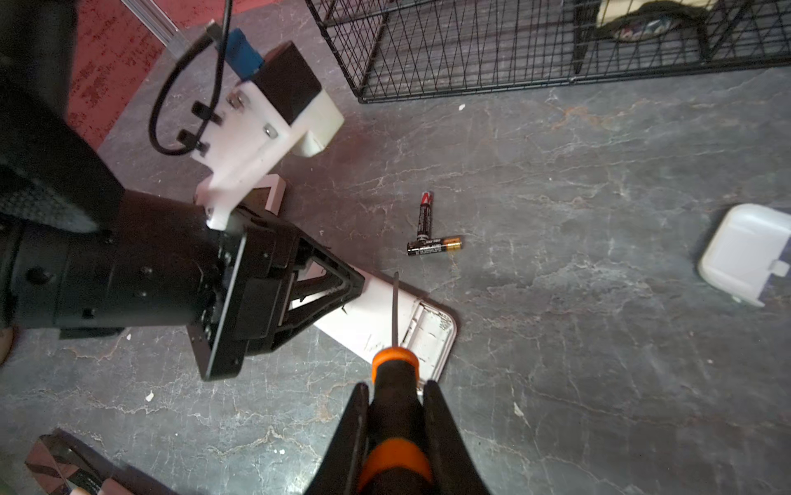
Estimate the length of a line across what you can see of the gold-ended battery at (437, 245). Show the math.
Real size ≈ 4.4 cm
Endpoints: (407, 248), (461, 243)
Size in pixels = √((461 - 407)² + (248 - 243)²) = 54 px
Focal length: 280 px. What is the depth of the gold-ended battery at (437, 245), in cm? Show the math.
Depth = focal length · real size / size in pixels = 280 · 4.4 / 54 = 22.8 cm
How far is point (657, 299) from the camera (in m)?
0.172
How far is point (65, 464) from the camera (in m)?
0.254
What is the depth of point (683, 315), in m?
0.165
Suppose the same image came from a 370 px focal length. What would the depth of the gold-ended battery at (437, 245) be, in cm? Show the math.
Depth = focal length · real size / size in pixels = 370 · 4.4 / 54 = 30.1 cm
